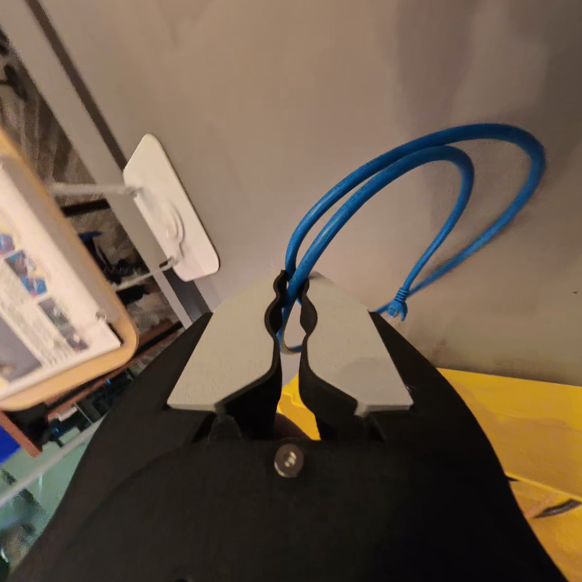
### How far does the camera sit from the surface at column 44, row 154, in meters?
2.558

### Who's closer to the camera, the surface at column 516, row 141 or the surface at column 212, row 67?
surface at column 516, row 141

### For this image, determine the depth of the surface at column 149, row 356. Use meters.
4.234

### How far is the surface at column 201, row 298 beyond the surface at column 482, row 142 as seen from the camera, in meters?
0.352

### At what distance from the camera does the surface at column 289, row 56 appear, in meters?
0.211

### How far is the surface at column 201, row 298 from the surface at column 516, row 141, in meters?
0.509

